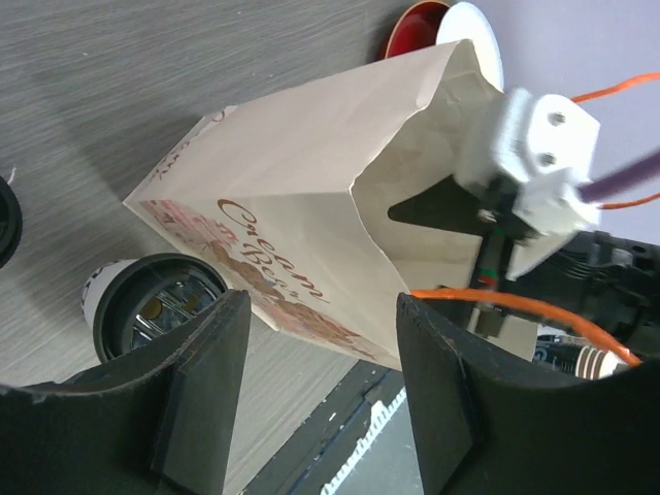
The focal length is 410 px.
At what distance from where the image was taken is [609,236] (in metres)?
0.21

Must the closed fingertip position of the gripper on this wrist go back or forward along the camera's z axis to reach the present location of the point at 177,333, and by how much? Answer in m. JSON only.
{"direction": "back", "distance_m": 0.049}

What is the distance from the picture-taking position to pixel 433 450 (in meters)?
0.10

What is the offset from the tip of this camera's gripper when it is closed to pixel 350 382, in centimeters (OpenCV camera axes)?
(2.9, 16.1, 39.8)

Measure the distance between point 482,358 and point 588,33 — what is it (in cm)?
72.1

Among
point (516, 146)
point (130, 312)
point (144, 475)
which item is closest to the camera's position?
point (144, 475)

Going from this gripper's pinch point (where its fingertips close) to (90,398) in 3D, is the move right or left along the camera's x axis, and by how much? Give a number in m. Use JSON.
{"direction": "left", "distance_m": 0.027}

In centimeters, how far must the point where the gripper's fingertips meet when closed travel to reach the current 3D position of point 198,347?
6.3

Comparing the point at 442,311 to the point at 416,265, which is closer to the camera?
the point at 442,311

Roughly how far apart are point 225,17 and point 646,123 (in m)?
0.64

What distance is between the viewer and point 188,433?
0.09 metres

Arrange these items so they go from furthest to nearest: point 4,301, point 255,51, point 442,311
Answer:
point 255,51 > point 4,301 > point 442,311

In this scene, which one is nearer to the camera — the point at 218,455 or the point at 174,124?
the point at 218,455

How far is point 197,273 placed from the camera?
26.0cm

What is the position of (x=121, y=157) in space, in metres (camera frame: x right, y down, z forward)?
(-0.175, -0.077, 0.334)

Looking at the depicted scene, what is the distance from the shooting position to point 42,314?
0.999 ft

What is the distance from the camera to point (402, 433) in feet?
2.09

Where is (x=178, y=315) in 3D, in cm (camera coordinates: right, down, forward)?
(-9.6, 4.1, 25.5)

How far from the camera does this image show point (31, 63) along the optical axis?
0.949 feet

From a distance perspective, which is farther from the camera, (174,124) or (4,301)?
(174,124)

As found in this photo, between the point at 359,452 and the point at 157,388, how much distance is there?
567 millimetres

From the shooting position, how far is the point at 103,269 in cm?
30.7

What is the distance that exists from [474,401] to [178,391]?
0.06 meters

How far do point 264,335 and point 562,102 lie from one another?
366mm

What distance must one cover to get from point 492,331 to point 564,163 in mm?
123

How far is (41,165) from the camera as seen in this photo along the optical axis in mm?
298

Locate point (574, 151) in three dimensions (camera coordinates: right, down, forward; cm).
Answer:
(9.4, -3.8, 15.5)
